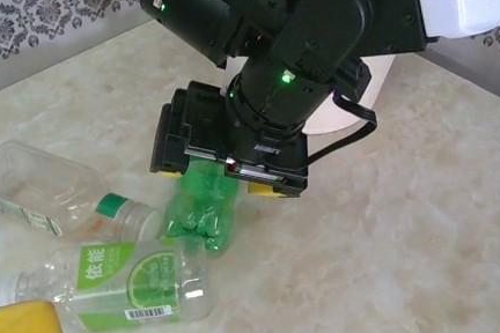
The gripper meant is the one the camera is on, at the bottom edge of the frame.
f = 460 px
Report the depth value at the lime label at pixel (108, 286). A rough figure will do. Spell it out. Answer: thirty-four centimetres
